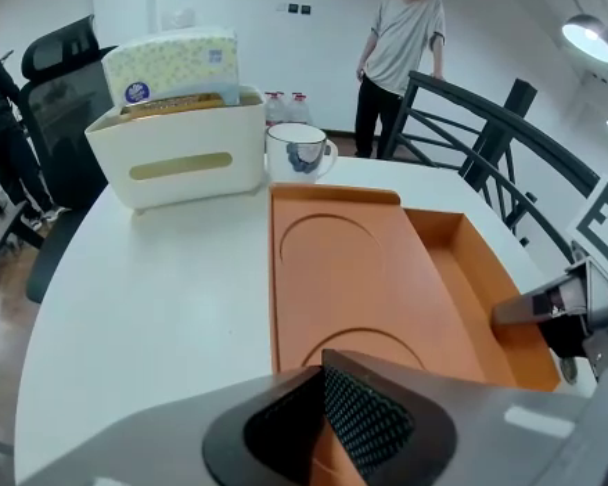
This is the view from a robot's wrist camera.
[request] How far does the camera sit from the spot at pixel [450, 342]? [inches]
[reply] The depth is 4.6 in.
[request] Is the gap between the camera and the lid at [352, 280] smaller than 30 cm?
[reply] Yes
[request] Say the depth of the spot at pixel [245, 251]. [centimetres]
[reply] I'd say 24.0 cm.
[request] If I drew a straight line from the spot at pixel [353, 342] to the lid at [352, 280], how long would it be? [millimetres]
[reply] roughly 44 mm
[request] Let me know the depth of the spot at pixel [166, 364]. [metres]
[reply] The camera is 0.149 m from the spot at pixel [166, 364].
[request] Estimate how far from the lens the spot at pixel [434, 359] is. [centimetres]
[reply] Close to 10.9 cm.
